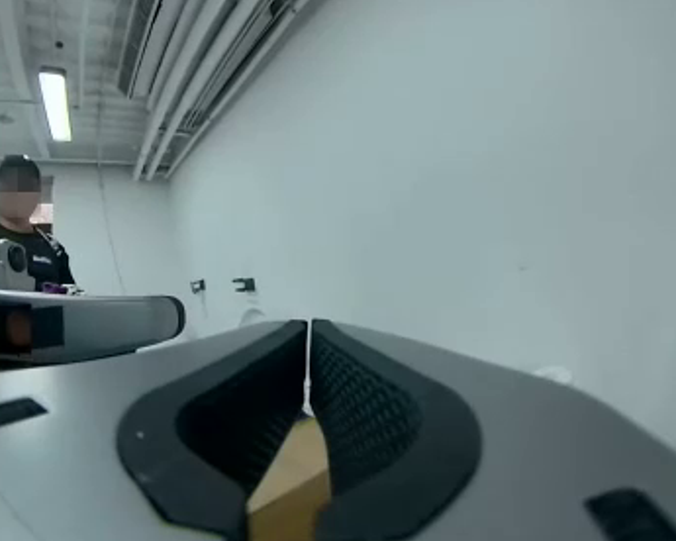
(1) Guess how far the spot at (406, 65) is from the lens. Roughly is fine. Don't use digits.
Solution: ninety-three centimetres
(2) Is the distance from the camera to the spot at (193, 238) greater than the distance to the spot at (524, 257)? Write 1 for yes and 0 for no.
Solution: 1
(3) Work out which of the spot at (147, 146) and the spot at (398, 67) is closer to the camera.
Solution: the spot at (398, 67)
